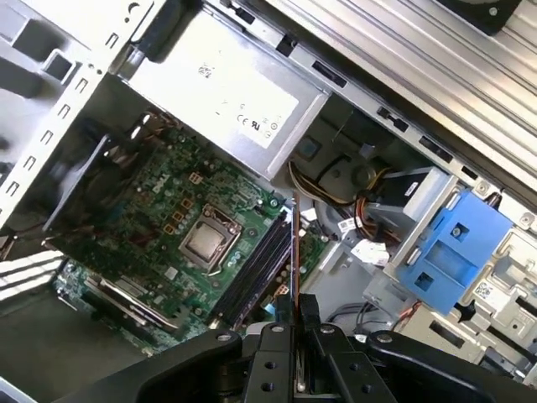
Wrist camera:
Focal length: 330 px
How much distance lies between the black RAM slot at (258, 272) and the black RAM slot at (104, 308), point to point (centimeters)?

A string stretched from the black RAM slot at (258, 272) to the black RAM slot at (104, 308) would measure 18.9 cm.

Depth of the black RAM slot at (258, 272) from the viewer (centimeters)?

Along the camera's viewing axis, the black RAM slot at (258, 272) is 38.4 cm out.

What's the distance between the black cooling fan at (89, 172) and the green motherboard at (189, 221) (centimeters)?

The estimated distance from the green motherboard at (189, 221) to the black cooling fan at (89, 172) is 14.7 cm.

